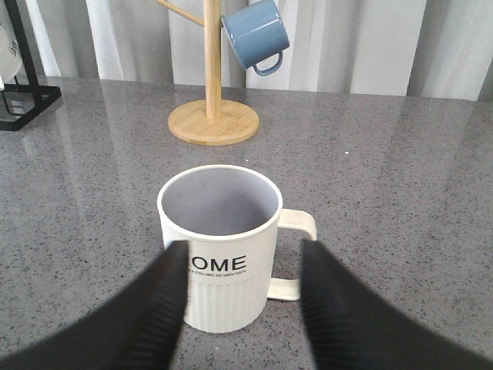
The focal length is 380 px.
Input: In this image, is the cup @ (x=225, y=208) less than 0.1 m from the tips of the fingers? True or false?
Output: false
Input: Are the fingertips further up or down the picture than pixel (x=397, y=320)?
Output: up
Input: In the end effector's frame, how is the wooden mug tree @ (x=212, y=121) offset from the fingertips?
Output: 0.050 m to the left / 0.045 m down / 0.433 m forward
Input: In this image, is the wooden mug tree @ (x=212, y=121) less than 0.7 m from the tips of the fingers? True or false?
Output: true
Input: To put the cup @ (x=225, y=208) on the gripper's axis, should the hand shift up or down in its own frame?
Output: down
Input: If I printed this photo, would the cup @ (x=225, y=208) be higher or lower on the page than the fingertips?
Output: higher
